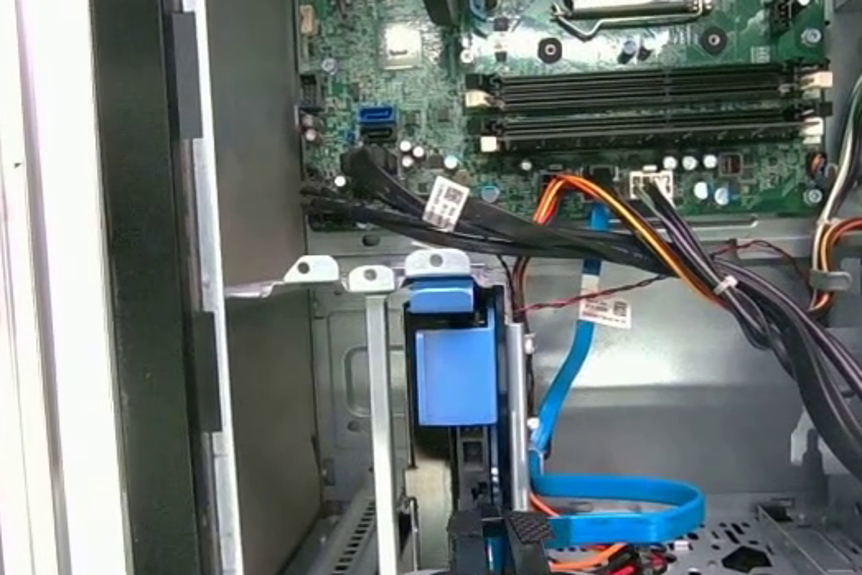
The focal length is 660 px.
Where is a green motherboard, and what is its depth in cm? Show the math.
Pixel: (374, 51)
Endpoints: (299, 51), (824, 51)
Size in pixels = 824 - 299 = 525 px
True size ≈ 24.7 cm
Distance from the camera = focal length × true size / size in pixels = 660 × 24.7 / 525 = 31.1 cm
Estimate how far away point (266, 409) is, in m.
0.26
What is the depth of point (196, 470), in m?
0.17
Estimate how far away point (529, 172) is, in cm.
31.0
